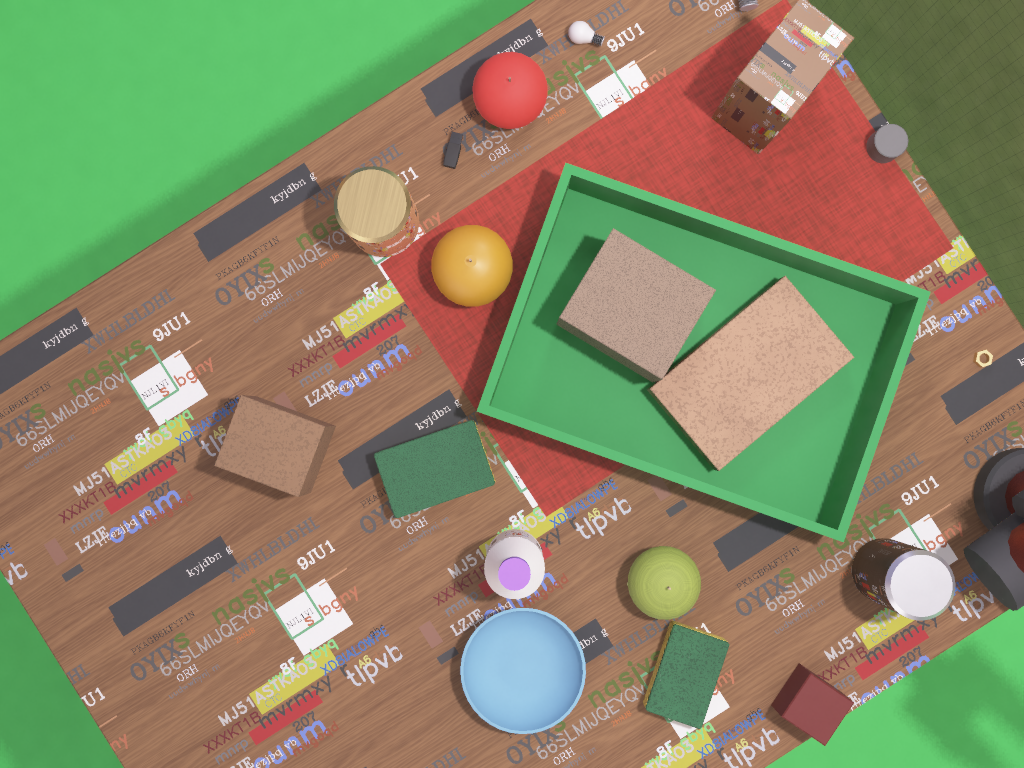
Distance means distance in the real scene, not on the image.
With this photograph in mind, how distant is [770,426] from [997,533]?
236 mm

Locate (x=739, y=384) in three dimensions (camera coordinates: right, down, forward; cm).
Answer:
(23.0, 0.1, 123.2)

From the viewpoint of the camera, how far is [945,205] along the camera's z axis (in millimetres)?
1854

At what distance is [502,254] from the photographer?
47.59 inches

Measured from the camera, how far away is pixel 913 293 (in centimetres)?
119.4

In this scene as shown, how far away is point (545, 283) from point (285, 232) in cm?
27.7

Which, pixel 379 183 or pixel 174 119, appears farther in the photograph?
pixel 174 119

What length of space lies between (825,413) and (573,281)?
29.5 centimetres

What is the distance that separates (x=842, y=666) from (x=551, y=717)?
30.6 cm

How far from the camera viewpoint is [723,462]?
123.0 centimetres

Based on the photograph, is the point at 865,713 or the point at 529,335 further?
the point at 865,713

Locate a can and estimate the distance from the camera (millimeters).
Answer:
(376, 211), 1163 millimeters

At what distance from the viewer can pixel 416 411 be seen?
126.8 centimetres

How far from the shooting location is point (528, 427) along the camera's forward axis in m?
1.192

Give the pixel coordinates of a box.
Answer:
[635, 306]

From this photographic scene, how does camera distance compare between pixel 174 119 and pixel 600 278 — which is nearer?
pixel 600 278

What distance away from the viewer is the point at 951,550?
1.262 m

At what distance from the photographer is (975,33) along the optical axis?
1487 millimetres

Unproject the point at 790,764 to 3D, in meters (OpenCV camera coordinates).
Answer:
(0.443, 0.605, 1.937)
